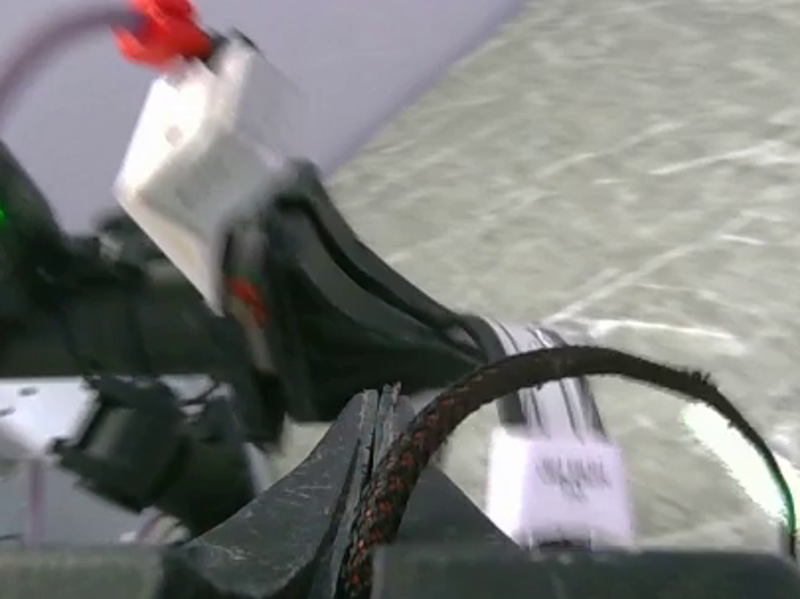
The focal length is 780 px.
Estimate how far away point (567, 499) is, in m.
0.23
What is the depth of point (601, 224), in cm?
56.7
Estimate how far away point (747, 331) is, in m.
0.46
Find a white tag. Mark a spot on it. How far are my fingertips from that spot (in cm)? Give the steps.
Where the fingertips would meet: pixel (379, 408), depth: about 14.9 cm
White tag: pixel (558, 489), depth: about 22.7 cm
Forward = object depth - fingertip depth = 22.7 - 14.9 = 7.8 cm
Right of the fingertips: about 4.9 cm
Down from the fingertips: about 3.3 cm
Distance = sqrt(forward^2 + right^2 + down^2) = sqrt(7.8^2 + 4.9^2 + 3.3^2) = 9.8 cm
